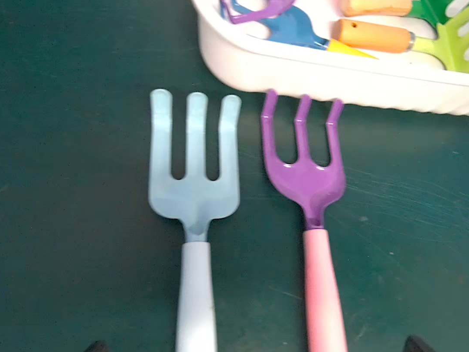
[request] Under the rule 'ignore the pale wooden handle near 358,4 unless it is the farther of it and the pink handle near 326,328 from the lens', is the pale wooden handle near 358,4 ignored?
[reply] no
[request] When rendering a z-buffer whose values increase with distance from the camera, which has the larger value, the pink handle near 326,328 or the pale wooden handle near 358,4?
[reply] the pale wooden handle
